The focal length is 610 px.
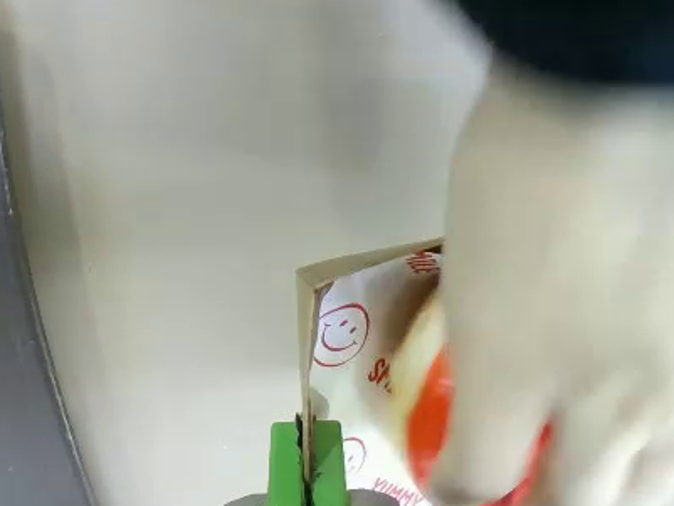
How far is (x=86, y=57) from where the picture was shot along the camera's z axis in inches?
9.82

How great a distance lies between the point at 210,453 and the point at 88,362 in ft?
0.297

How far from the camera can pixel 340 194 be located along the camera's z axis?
29.3 centimetres

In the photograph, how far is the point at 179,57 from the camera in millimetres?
257

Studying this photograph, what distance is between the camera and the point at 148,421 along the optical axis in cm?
32.4

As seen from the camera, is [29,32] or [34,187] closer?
[29,32]

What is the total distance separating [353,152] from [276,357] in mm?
116

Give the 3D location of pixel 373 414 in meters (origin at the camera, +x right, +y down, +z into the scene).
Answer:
(0.010, 0.044, 0.161)

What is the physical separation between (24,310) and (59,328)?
2.2cm

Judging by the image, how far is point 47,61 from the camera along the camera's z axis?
24.6 centimetres

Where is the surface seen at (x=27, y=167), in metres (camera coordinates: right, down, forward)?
(-0.147, -0.042, 0.262)

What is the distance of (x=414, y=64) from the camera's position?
0.903 ft

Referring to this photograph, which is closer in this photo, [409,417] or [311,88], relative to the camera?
[409,417]

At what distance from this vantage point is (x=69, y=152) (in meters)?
0.263

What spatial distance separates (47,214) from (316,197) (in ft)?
0.433

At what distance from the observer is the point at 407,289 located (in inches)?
5.95

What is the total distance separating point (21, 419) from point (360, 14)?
281 millimetres

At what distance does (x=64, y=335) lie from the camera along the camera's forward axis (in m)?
0.297

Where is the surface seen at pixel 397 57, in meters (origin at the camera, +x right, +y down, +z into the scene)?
(0.028, -0.091, 0.273)

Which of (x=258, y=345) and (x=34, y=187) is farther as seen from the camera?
(x=258, y=345)

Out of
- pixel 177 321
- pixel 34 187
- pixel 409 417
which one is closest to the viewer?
pixel 409 417

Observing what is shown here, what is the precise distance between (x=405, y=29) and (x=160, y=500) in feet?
0.999

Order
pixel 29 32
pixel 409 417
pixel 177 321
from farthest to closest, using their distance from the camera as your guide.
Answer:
pixel 177 321 → pixel 29 32 → pixel 409 417
